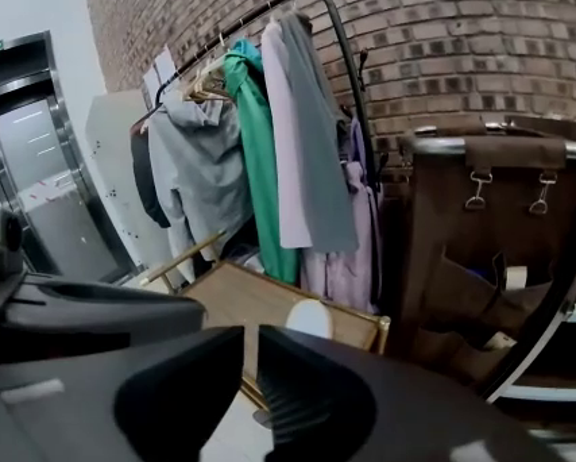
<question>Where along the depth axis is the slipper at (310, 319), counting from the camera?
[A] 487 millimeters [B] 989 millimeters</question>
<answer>[A]</answer>
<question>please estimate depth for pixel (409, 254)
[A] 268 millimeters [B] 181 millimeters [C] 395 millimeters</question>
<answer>[C]</answer>
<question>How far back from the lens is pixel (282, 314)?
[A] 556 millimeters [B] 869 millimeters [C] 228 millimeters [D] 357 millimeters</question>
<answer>[A]</answer>
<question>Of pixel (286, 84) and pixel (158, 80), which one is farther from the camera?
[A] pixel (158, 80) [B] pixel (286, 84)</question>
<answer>[A]</answer>
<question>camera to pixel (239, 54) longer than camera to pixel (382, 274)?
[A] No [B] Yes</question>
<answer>[A]</answer>
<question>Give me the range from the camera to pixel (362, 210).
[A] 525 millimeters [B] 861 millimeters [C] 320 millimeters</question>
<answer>[A]</answer>
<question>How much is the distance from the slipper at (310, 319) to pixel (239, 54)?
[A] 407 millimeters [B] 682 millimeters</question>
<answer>[B]</answer>
